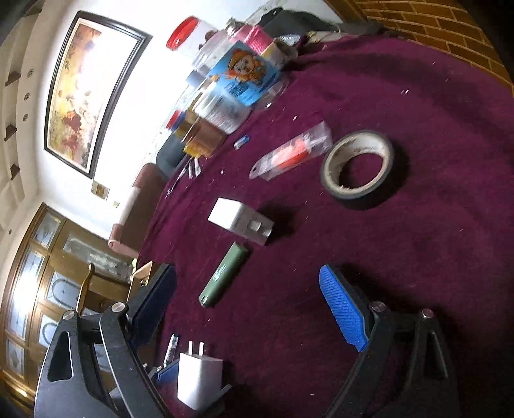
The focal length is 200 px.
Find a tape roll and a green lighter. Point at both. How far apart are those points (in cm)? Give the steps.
Tape roll: at (366, 196), depth ≈ 10.4 cm
Green lighter: at (233, 260), depth ≈ 19.1 cm
Difference in the image plane ≈ 10.3 cm
Depth difference = 19.1 − 10.4 = 8.7 cm
Total distance = √(difference in the image plane² + depth difference²) = √(10.3² + 8.7²) = 13.5 cm
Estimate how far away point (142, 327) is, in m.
0.065
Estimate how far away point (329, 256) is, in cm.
12.2
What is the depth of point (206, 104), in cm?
35.4
